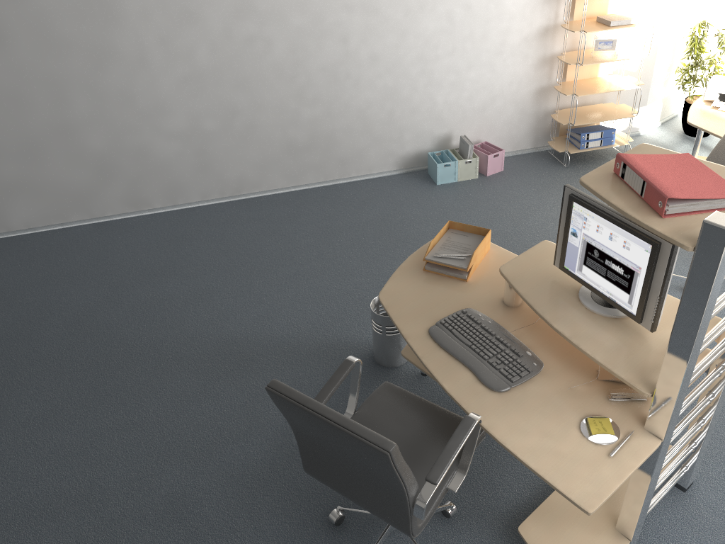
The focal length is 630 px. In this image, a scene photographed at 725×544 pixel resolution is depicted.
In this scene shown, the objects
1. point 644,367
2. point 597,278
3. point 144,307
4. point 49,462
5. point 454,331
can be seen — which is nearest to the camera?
point 644,367

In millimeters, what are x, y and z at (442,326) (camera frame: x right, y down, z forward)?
(337, 232, 2655)

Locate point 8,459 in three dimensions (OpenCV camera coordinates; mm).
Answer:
(-1793, 947, 3176)

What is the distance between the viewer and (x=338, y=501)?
286cm

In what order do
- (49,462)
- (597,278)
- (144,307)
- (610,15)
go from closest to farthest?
(597,278), (49,462), (144,307), (610,15)

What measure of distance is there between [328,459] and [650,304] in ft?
4.15

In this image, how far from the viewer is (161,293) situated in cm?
428

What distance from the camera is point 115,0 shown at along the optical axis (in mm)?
4334

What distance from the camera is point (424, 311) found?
2.77 meters

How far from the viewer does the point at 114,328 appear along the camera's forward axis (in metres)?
4.00

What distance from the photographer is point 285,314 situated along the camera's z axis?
3996 millimetres

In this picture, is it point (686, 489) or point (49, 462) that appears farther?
point (49, 462)

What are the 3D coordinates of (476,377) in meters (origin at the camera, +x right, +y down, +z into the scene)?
(0.44, 0.41, 2.42)

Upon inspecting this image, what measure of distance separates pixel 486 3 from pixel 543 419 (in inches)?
148

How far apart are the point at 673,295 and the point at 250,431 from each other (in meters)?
2.69

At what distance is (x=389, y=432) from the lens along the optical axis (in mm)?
2475

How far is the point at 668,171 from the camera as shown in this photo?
6.59 feet

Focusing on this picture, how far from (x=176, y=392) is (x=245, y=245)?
4.95 feet

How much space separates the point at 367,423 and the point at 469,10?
3.66m

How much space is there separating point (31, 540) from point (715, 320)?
9.87ft

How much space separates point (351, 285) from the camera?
4.21 m

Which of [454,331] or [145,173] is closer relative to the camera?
[454,331]
